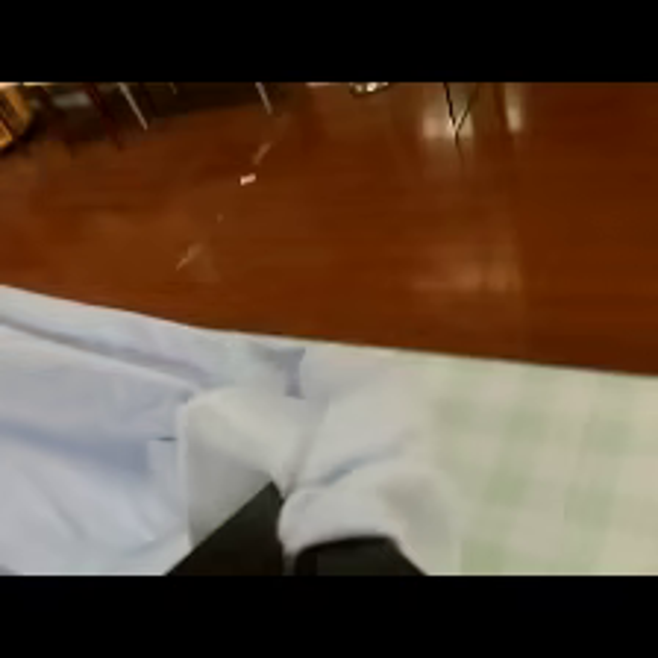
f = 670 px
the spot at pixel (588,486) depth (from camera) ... 0.63 m
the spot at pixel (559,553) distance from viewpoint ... 0.60 m
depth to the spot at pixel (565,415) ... 0.69 m
